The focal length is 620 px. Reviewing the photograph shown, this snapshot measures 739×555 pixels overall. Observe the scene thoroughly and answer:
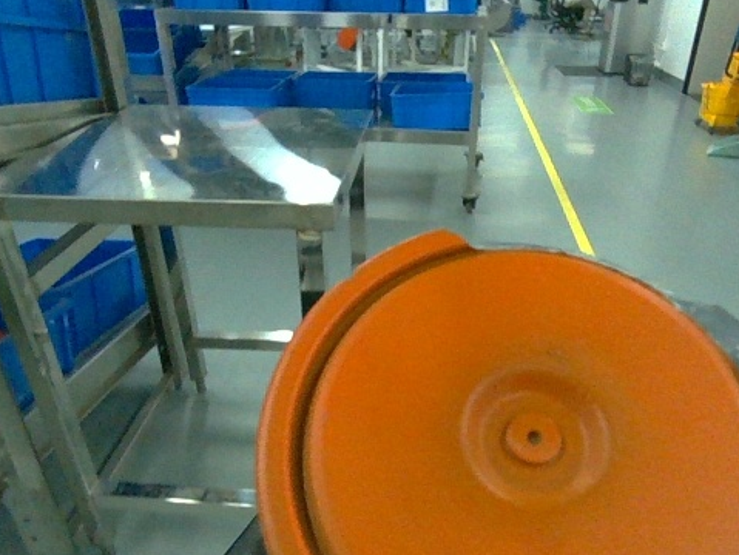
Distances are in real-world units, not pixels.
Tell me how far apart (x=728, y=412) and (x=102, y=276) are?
5.277 feet

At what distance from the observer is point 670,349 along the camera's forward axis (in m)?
0.065

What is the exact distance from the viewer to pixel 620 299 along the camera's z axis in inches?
2.59

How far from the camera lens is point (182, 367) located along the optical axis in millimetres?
1722

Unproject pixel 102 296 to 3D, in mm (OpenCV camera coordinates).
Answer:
(-645, 50, 1525)

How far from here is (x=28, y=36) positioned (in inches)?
47.32

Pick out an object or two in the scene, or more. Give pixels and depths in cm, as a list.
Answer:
- round orange cap (537, 467): 6.6 cm

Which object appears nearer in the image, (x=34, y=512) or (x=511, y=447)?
(x=511, y=447)

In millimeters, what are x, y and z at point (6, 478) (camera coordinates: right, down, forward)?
(-616, 344, 1049)

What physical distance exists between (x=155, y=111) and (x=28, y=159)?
1.283ft

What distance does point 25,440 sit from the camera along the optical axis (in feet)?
3.439

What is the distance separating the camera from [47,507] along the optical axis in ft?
3.643

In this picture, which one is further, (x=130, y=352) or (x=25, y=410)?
(x=130, y=352)

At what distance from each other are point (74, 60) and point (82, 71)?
0.031 metres

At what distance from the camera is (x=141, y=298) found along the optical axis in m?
1.738

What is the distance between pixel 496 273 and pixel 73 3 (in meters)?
1.503

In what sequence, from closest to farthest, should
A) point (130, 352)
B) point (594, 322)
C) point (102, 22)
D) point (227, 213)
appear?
point (594, 322), point (227, 213), point (102, 22), point (130, 352)

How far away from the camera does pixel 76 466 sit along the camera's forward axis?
3.689 feet
